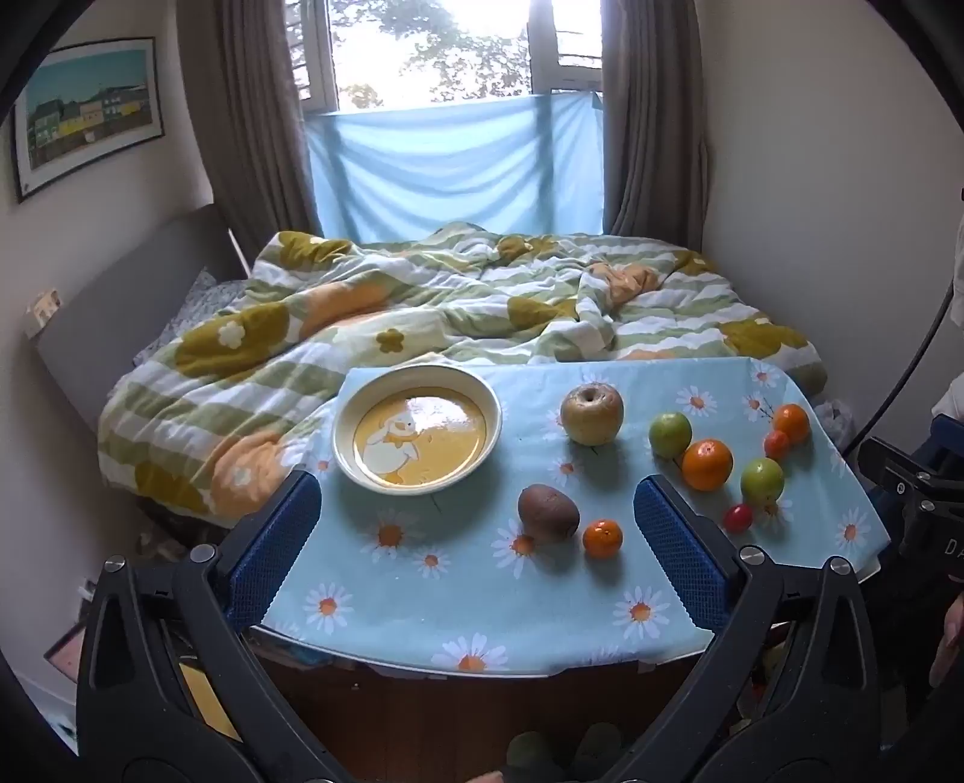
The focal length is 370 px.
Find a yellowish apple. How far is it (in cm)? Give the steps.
Pixel: (591, 413)
Edges: (592, 383), (592, 447)
Size in the image = 447 - 383 = 64 px
True size ≈ 7.6 cm
Distance = focal length · true size / size in the image = 370 · 7.6 / 64 = 43.9 cm
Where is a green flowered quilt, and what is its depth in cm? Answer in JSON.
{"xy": [421, 307], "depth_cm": 107.4}
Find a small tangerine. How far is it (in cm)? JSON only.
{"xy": [602, 537], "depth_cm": 31.1}
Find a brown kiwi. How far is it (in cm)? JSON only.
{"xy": [547, 512], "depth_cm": 33.2}
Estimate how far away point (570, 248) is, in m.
1.344
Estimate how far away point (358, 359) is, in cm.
88.9
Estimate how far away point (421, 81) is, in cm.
128.1
